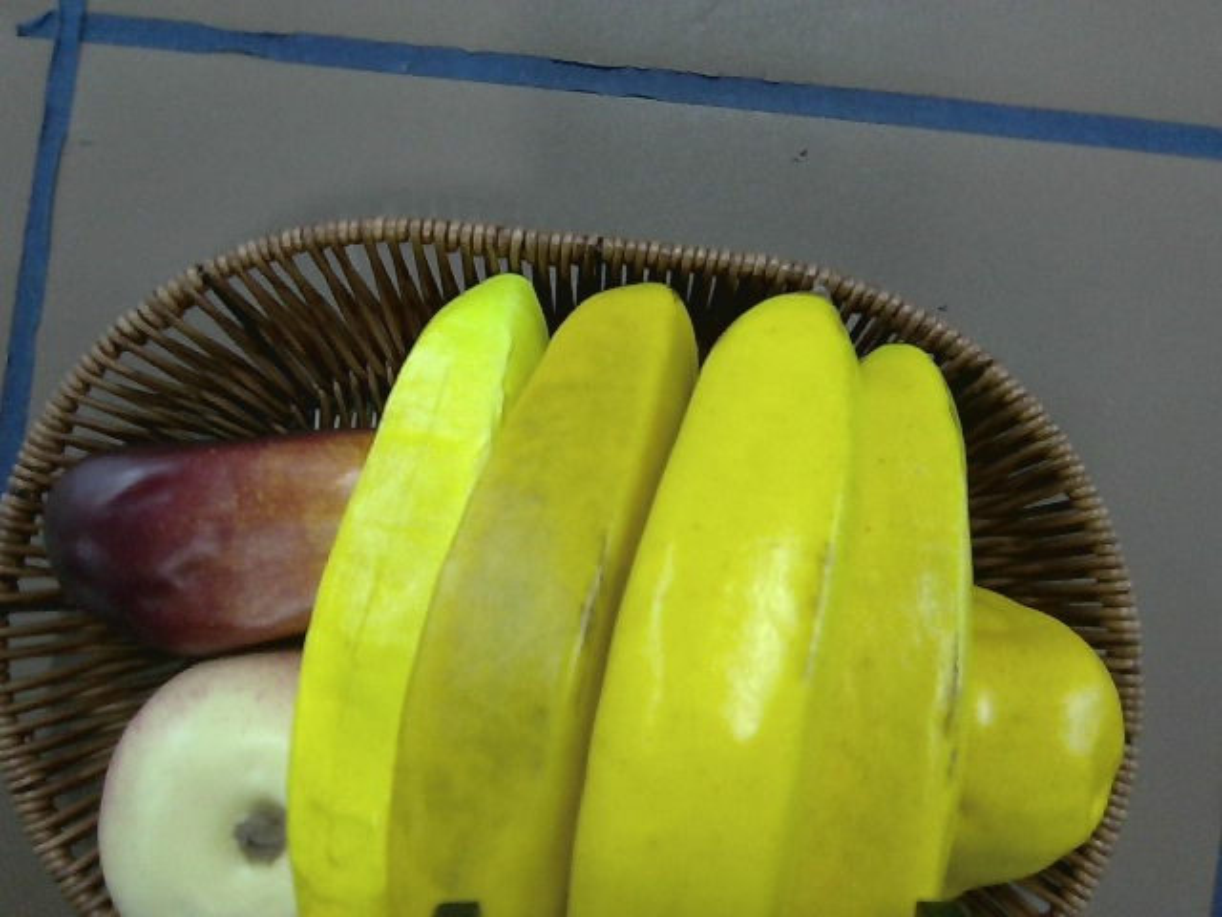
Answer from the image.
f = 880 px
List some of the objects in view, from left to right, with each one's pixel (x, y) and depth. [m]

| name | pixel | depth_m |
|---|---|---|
| brown wicker basket | [294, 329] | 0.258 |
| yellow banana | [447, 404] | 0.202 |
| yellow fruit | [1045, 736] | 0.193 |

